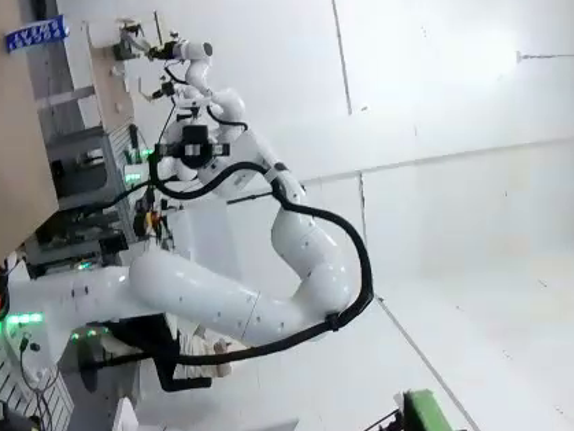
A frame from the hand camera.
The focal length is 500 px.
which of point (277, 2) and the blue can @ (36, 32) does the camera see from farther away
=> point (277, 2)
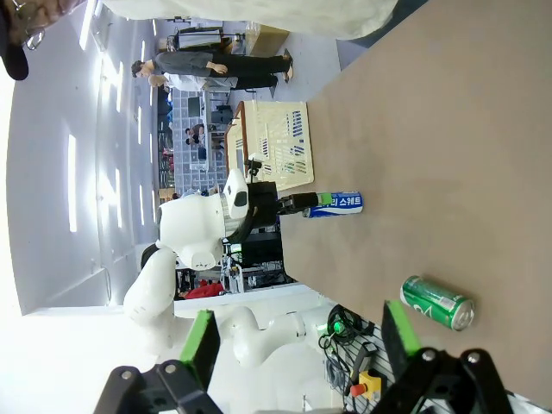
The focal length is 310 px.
which of the green can @ (435, 302) and point (198, 59) does the camera see from farther away
=> point (198, 59)
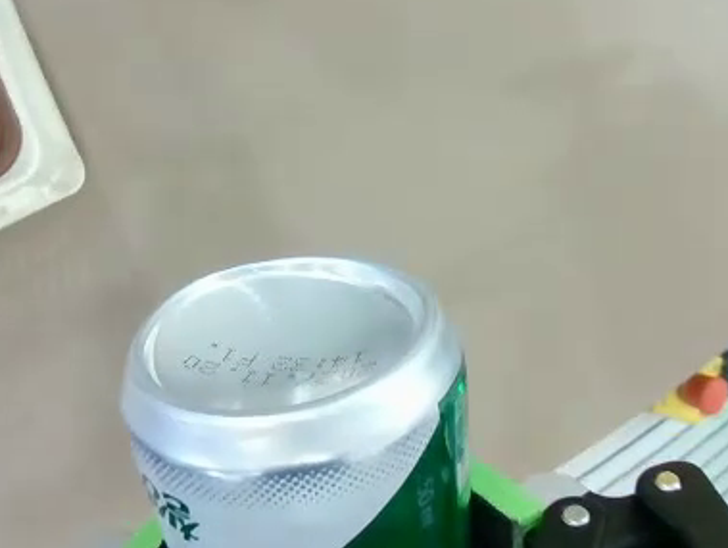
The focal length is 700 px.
which of point (169, 406) and point (45, 54) does the camera see from farther away
=> point (45, 54)
